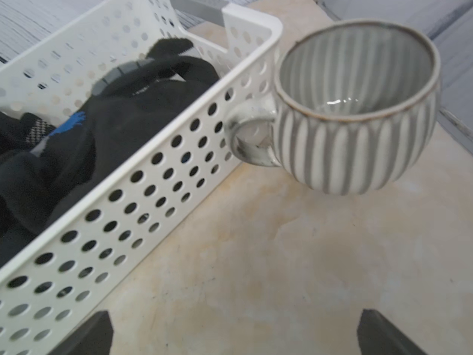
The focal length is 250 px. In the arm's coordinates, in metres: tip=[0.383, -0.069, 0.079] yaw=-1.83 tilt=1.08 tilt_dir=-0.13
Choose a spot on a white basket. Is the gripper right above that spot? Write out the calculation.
White basket: pixel (5, 338)
Spot straight below the gripper: (263, 331)
Error right in the picture ~ -0.130 m
Error up in the picture ~ -0.005 m
Picture right, in the arm's axes = (cos(yaw), sin(yaw)) = (cos(-1.83), sin(-1.83)) = (-0.256, -0.967)
Picture up, in the arm's axes = (-sin(yaw), cos(yaw)) = (0.967, -0.256)
Move = error right * picture right + error up * picture up = -0.130 * (-0.256, -0.967) + (-0.005) * (0.967, -0.256) = (0.028, 0.127) m
Goal = tip + move = (0.383, -0.069) + (0.028, 0.127) = (0.411, 0.058) m
Length of the move = sqrt(0.028**2 + 0.127**2) = 0.130 m
Lined up (within 0.02 m)? 0.130 >= 0.02, so no
